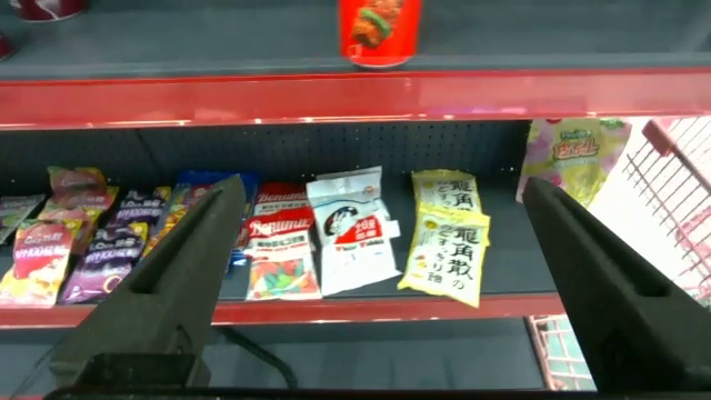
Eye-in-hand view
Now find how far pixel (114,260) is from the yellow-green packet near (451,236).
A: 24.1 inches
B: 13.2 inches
A
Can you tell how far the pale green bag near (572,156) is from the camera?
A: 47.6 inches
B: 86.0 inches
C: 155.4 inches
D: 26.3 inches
D
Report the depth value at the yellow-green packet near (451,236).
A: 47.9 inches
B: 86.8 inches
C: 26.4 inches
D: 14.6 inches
C
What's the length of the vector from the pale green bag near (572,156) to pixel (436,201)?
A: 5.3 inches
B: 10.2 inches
B
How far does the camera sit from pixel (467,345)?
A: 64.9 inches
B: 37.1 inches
B
